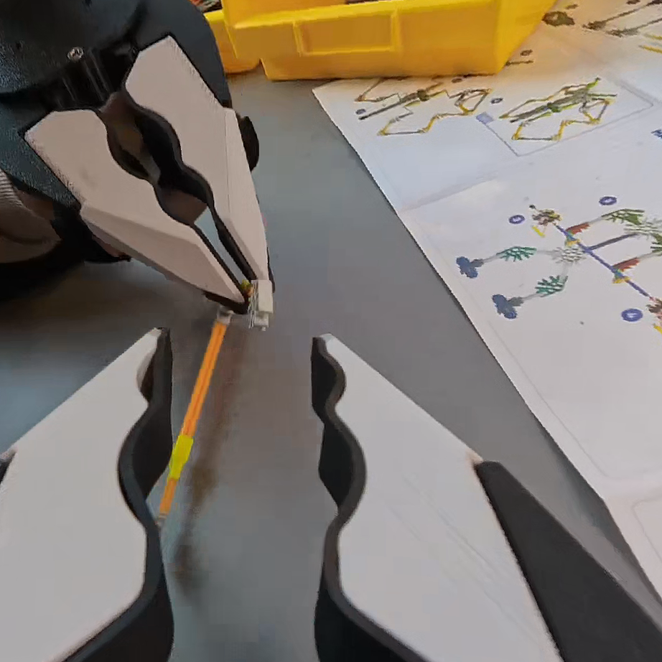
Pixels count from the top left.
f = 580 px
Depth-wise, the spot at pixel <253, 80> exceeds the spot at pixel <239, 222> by thirty-two centimetres.
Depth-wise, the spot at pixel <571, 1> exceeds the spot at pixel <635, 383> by twenty-three centimetres.
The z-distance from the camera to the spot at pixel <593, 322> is twenty-four centimetres.
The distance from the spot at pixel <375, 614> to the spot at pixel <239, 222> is fourteen centimetres.
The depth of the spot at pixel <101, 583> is seven centimetres.
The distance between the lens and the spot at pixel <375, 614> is seven centimetres.
